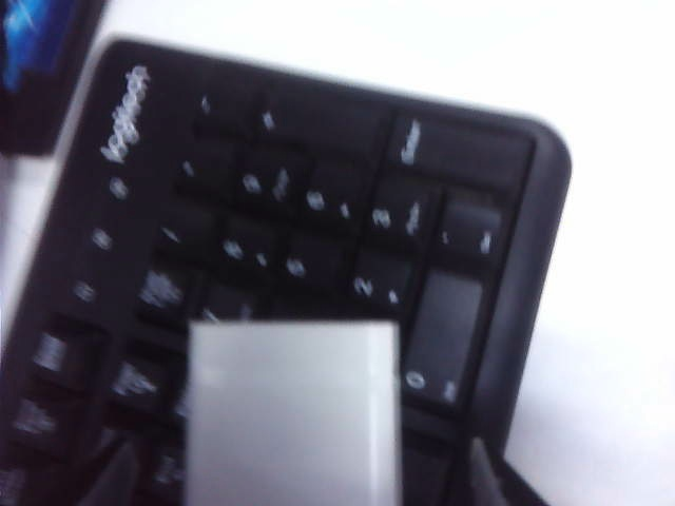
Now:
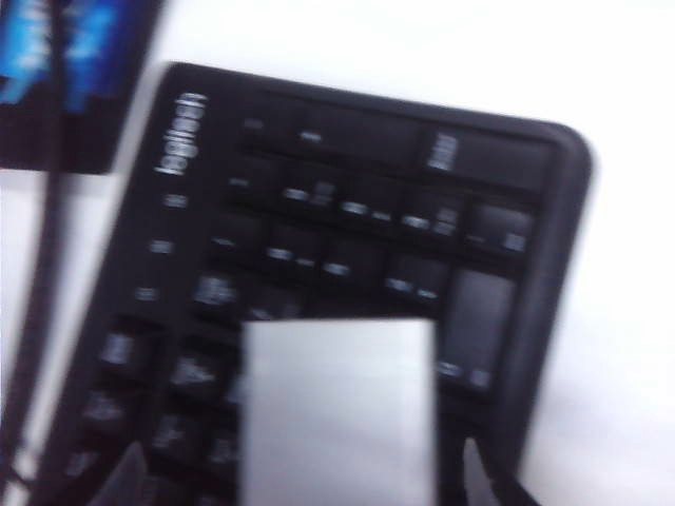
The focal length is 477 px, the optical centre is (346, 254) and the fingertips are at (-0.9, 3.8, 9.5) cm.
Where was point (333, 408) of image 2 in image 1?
[286, 421]
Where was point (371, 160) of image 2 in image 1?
[336, 150]
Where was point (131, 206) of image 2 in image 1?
[66, 194]
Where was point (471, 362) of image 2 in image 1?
[441, 374]
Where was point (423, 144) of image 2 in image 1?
[391, 135]
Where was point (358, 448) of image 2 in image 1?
[312, 468]
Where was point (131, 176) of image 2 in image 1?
[66, 162]
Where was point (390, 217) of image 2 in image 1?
[355, 212]
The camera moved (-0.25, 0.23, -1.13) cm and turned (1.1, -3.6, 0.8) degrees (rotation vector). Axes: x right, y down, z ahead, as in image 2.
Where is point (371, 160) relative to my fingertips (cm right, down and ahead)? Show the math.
Match in image 1: (336, 150)
Lens distortion: small
With the camera's turn undone = (336, 150) rotated by (-1.1, 3.6, -0.8) degrees = (365, 159)
Disparity in x = 365 - 371 = -6 px, too small to triangulate
Depth by eye ≈ 14.4 cm
Right of the camera = (x - centre x) × depth / focal length = (371 - 346) × 14.4 / 477 = 0.8 cm
Down from the camera = (y - centre y) × depth / focal length = (160 - 254) × 14.4 / 477 = -2.8 cm
Offset = (right, down, depth) - fingertips = (0.8, -2.8, 14.4) - (-0.9, 3.8, 9.5) = (1.7, -6.6, 4.9) cm
Is that point where the fingertips would close? no
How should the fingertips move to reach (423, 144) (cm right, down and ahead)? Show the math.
Match in image 1: (391, 135)
Lens distortion: small
With the camera's turn undone = (391, 135) rotated by (-1.1, 3.6, -0.8) degrees = (420, 143)
Disparity in x = 420 - 423 = -3 px, too small to triangulate
Depth by eye ≈ 14.1 cm
Right of the camera = (x - centre x) × depth / focal length = (423 - 346) × 14.1 / 477 = 2.3 cm
Down from the camera = (y - centre y) × depth / focal length = (144 - 254) × 14.1 / 477 = -3.3 cm
Offset = (right, down, depth) - fingertips = (2.3, -3.3, 14.1) - (-0.9, 3.8, 9.5) = (3.2, -7.1, 4.6) cm
Is that point where the fingertips would close? no
